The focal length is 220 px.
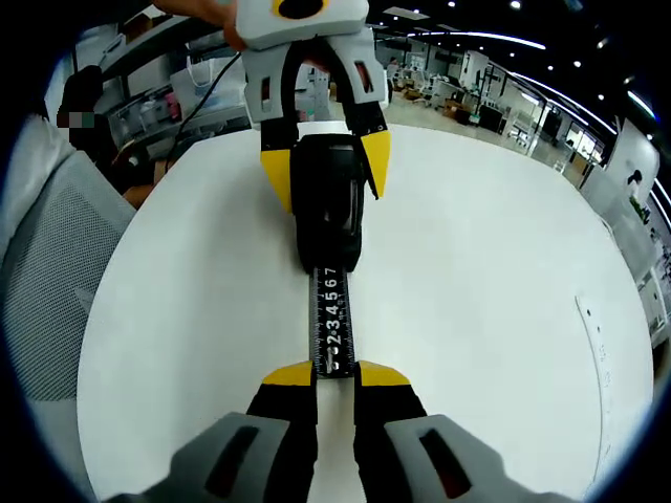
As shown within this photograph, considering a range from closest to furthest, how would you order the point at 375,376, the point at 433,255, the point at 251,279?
the point at 375,376 < the point at 251,279 < the point at 433,255

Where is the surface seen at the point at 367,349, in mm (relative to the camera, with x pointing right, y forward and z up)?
(18, 133, -58)

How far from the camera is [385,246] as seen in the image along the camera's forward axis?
0.19m

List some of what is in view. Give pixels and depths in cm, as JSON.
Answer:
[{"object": "black tape measure", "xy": [326, 199], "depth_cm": 12.8}, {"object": "blade", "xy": [332, 315], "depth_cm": 13.4}]

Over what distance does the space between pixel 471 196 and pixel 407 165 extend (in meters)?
0.10

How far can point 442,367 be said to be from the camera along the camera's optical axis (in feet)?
0.41

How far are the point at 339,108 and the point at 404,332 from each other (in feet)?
12.67

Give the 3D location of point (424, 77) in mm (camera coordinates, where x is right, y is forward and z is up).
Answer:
(1818, 3304, 3918)

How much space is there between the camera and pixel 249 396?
11.0 cm

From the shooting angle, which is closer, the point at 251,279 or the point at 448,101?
the point at 251,279

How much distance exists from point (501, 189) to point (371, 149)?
0.28 m

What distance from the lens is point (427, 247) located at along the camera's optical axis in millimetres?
188

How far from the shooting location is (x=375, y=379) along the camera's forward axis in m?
0.09

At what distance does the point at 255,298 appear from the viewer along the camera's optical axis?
0.501ft

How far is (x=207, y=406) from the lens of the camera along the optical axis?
10.1 cm

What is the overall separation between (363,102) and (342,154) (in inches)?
1.68

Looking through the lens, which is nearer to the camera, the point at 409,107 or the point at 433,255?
the point at 433,255

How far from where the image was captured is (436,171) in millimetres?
283
